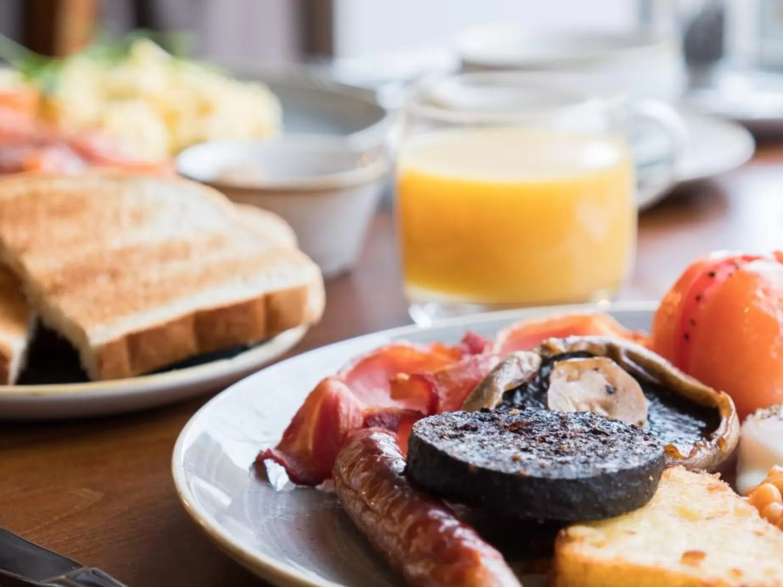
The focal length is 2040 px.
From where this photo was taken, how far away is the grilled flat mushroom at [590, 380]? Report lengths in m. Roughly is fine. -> ~0.58 m.
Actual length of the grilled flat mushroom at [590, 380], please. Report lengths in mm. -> ~70 mm.
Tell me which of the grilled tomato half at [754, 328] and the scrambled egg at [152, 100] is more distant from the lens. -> The scrambled egg.
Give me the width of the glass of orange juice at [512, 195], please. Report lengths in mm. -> ~93 mm.
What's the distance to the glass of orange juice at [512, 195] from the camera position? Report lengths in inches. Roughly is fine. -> ~29 in.
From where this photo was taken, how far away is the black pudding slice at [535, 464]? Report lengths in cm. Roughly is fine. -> ~51 cm.
